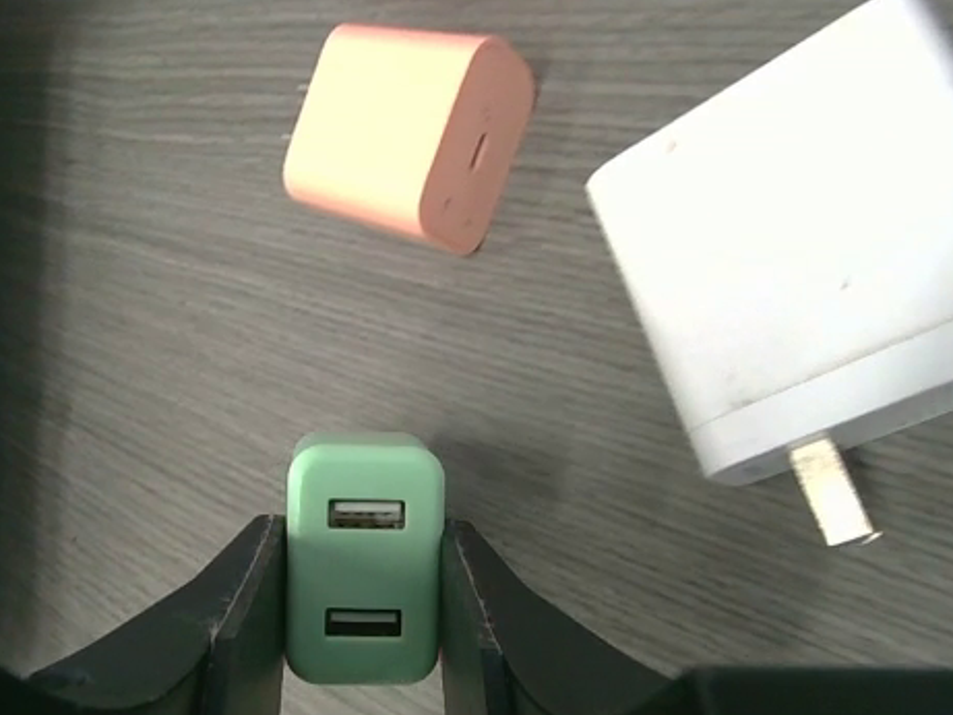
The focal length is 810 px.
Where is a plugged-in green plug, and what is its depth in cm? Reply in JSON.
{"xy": [364, 519], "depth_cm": 13.1}
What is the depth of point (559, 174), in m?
0.174
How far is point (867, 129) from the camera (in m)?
0.113
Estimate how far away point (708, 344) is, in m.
0.123
